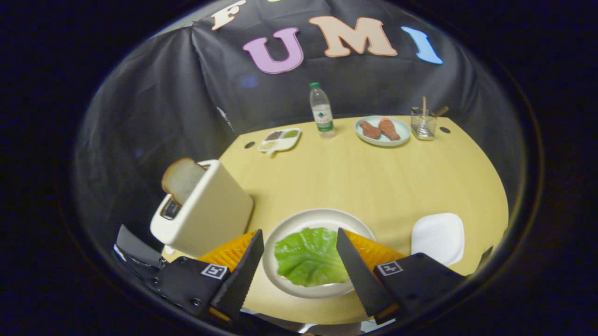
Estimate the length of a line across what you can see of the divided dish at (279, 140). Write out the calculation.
Physical span ~ 17.4 cm
Edge pixels: (257, 146), (299, 136)
Apparent span = sqrt((299 - 257)**2 + (146 - 136)**2) = 43 px
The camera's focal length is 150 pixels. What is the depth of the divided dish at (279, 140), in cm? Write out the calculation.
Depth = focal length * physical span / apparent span = 150 * 17.4 / 43 = 60.7 cm
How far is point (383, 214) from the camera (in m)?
0.28
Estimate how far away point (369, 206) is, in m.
0.30
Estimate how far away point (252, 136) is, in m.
0.75
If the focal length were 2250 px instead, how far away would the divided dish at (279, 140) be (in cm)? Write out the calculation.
Depth = focal length * physical span / apparent span = 2250 * 17.4 / 43 = 910.5 cm
